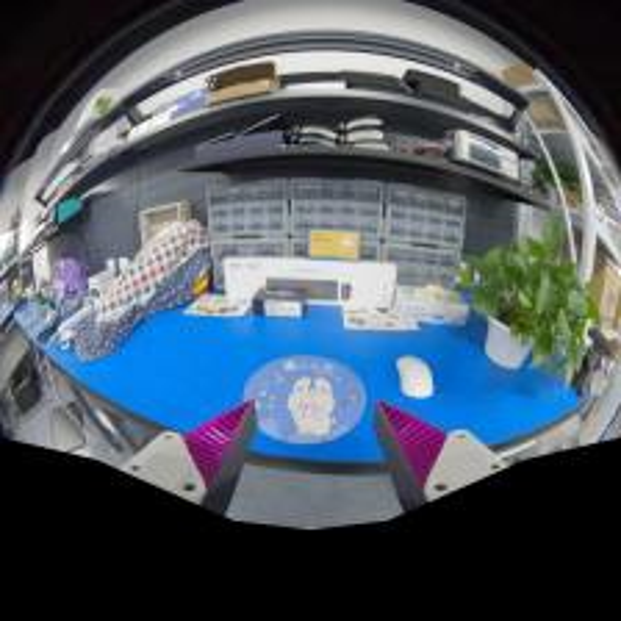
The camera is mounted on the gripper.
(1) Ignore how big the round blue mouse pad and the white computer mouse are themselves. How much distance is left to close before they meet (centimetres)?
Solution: 6.7 centimetres
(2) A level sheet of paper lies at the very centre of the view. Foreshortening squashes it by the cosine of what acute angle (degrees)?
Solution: 64 degrees
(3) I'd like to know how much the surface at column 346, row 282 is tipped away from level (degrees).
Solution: 88 degrees
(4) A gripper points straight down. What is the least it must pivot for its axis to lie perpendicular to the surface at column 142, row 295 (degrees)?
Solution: 82 degrees
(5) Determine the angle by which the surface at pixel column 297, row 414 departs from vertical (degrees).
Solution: 89 degrees
